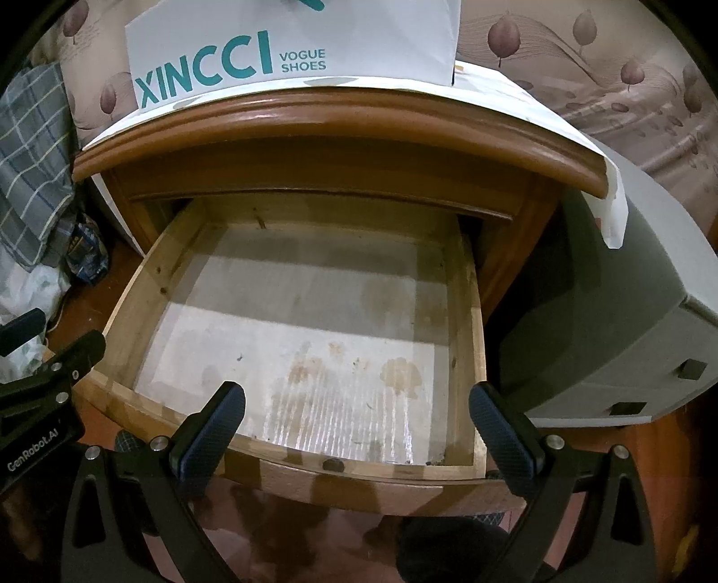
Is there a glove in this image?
No.
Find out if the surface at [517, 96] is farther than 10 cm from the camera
Yes.
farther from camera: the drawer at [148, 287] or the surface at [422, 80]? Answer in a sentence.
From the camera's viewpoint, the farther of the drawer at [148, 287] and the surface at [422, 80] is the drawer at [148, 287].
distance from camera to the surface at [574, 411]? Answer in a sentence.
The z-distance from the camera to the surface at [574, 411] is 29.4 cm.
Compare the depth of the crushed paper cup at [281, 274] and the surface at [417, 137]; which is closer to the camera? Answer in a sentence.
I'd need a view that shows the crushed paper cup, and this one doesn't.
